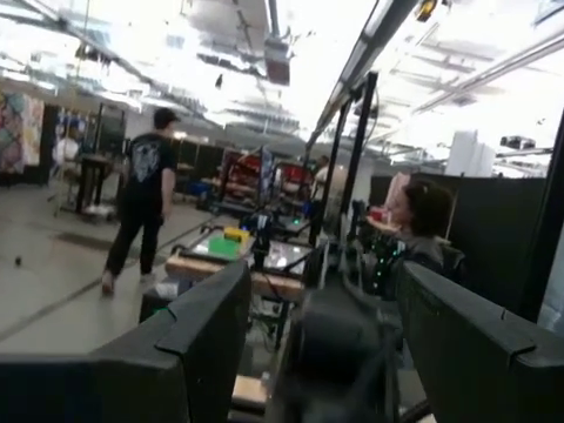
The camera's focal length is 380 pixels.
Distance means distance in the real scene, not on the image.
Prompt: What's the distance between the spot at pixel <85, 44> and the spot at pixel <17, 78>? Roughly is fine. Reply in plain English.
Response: The distance separating the spot at pixel <85, 44> and the spot at pixel <17, 78> is roughly 1.1 m.

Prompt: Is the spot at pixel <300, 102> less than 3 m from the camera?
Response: No.

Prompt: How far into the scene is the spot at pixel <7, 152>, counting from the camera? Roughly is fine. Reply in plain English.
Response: The spot at pixel <7, 152> sits 5.2 m from the camera.

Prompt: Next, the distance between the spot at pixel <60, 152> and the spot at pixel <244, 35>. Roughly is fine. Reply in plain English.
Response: The spot at pixel <60, 152> and the spot at pixel <244, 35> are 3.2 m apart.

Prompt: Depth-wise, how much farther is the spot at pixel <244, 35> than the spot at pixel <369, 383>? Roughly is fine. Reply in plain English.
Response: Behind the spot at pixel <369, 383>, at a greater camera distance, sits the spot at pixel <244, 35>, by 4.5 m.

